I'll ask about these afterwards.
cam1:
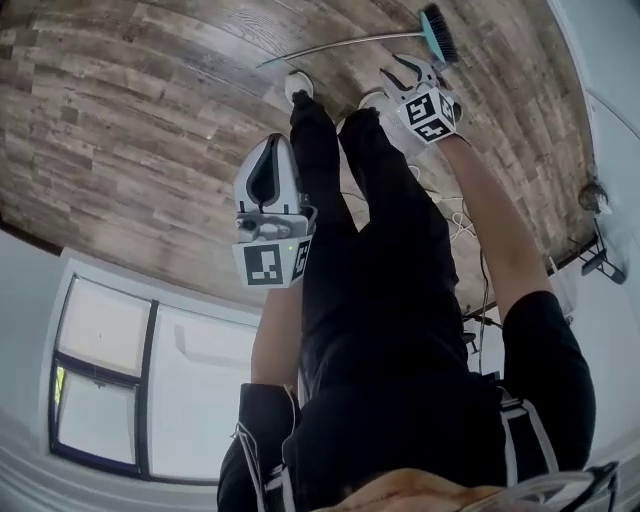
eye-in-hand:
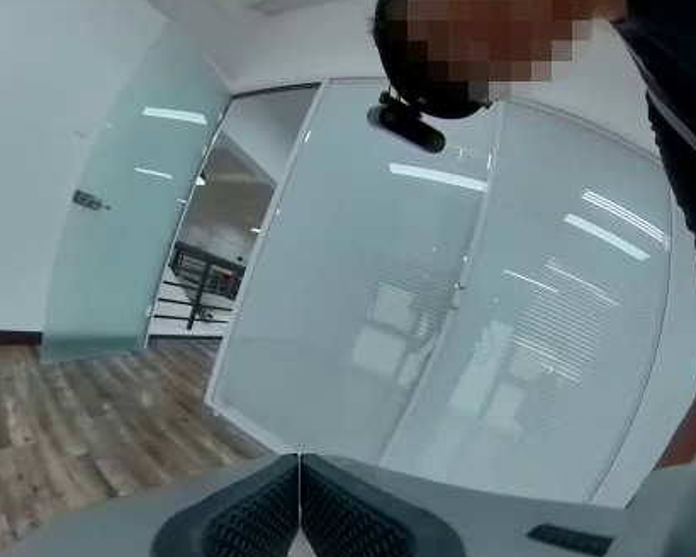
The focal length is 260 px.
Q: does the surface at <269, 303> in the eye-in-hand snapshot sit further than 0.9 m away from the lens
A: Yes.
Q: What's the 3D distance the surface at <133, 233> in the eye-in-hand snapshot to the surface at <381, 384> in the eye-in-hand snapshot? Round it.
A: 1.8 m.
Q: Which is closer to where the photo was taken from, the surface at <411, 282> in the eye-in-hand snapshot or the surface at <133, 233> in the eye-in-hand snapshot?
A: The surface at <411, 282> in the eye-in-hand snapshot.
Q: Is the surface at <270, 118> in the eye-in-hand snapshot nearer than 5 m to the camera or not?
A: Yes.
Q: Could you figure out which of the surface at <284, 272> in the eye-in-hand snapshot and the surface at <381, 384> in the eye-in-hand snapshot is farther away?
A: The surface at <284, 272> in the eye-in-hand snapshot.
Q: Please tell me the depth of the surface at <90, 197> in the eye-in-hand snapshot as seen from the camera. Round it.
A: 1.0 m.
